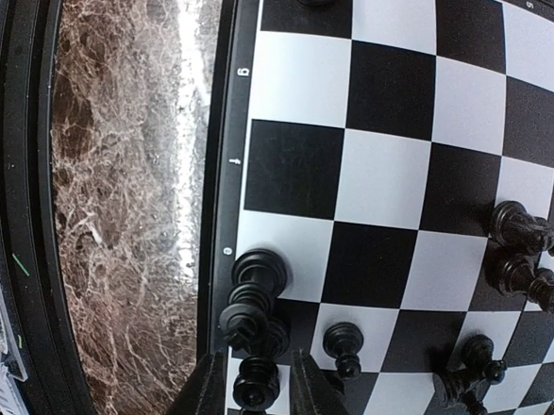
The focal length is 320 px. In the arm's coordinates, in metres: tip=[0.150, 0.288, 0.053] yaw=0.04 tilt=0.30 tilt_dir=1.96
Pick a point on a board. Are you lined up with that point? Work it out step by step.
Board: pixel (393, 110)
Where the gripper would land: (261, 341)
Offset right in the picture ≈ 0.044 m
Offset up in the picture ≈ 0.081 m
Picture right, in the arm's axes = (cos(yaw), sin(yaw)) = (cos(0.04), sin(0.04)) = (0.999, 0.040)
Picture up, in the arm's axes = (-sin(yaw), cos(yaw)) = (-0.040, 0.999)
Move = offset right × picture right + offset up × picture up = 0.044 × (0.999, 0.040) + 0.081 × (-0.040, 0.999) = (0.041, 0.083) m
Target = tip + move = (0.150, 0.288) + (0.041, 0.083) = (0.191, 0.371) m
Length of the move = √(0.041² + 0.083²) = 0.093 m
Lined up (within 0.02 m)? 0.093 ≥ 0.02, so no
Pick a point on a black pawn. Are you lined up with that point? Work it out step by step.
Black pawn: pixel (343, 339)
Where the gripper would land: (261, 341)
Offset right in the picture ≈ 0.030 m
Offset up in the picture ≈ 0.000 m
Picture right, in the arm's axes = (cos(yaw), sin(yaw)) = (cos(0.04), sin(0.04)) = (0.999, 0.040)
Picture up, in the arm's axes = (-sin(yaw), cos(yaw)) = (-0.040, 0.999)
Move = offset right × picture right + offset up × picture up = 0.030 × (0.999, 0.040) + 0.000 × (-0.040, 0.999) = (0.030, 0.001) m
Target = tip + move = (0.150, 0.288) + (0.030, 0.001) = (0.180, 0.289) m
Length of the move = √(0.030² + 0.001²) = 0.030 m
Lined up (within 0.02 m)? 0.030 ≥ 0.02, so no
